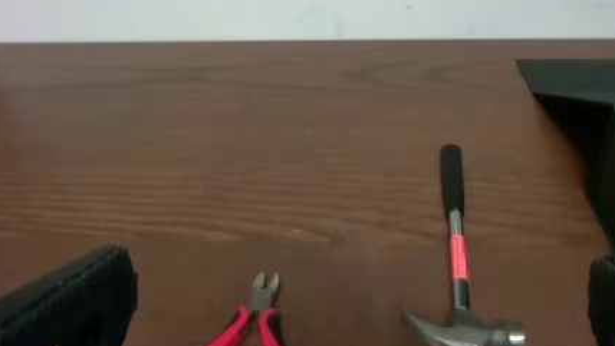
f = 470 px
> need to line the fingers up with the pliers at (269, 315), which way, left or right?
Looks like left.
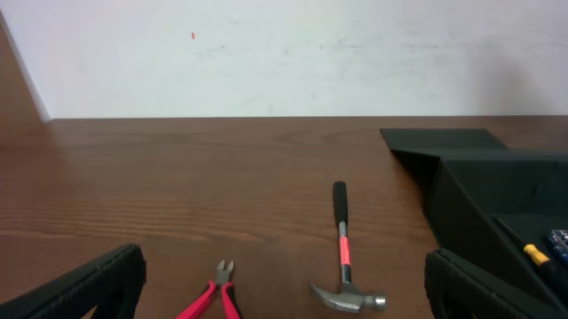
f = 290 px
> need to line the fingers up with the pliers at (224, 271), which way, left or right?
Looks like left.
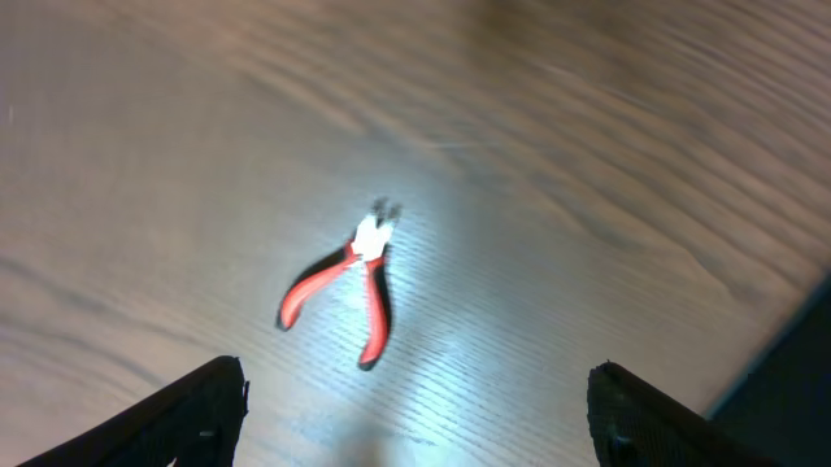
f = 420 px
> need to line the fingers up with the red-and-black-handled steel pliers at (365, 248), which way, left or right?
Looks like left.
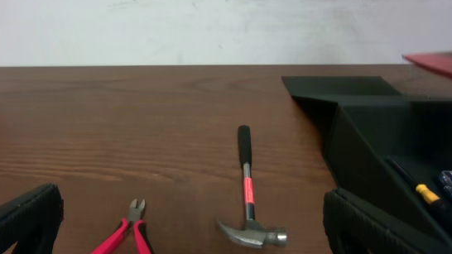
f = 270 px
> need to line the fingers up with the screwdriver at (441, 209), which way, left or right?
Looks like right.
